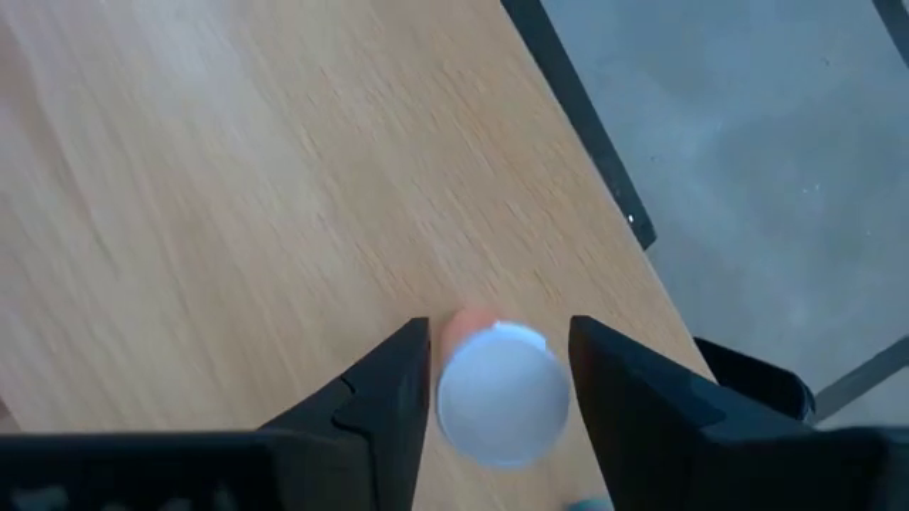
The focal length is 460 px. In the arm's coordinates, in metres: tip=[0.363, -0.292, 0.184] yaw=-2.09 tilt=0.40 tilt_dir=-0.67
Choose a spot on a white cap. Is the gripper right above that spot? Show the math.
White cap: pixel (503, 382)
Spot straight below the gripper: (508, 334)
Error right in the picture ≈ -0.004 m
Error up in the picture ≈ -0.007 m
Picture right, in the arm's axes = (cos(yaw), sin(yaw)) = (cos(-2.09), sin(-2.09)) = (-0.496, -0.868)
Picture up, in the arm's axes = (-sin(yaw), cos(yaw)) = (0.868, -0.496)
Move = error right × picture right + error up × picture up = -0.004 × (-0.496, -0.868) + (-0.007) × (0.868, -0.496) = (-0.004, 0.007) m
Goal = tip + move = (0.363, -0.292) + (-0.004, 0.007) = (0.359, -0.285) m
Distance to move = √((-0.004)² + 0.007²) = 0.008 m
Lined up (within 0.02 m)? 0.008 < 0.02, so yes
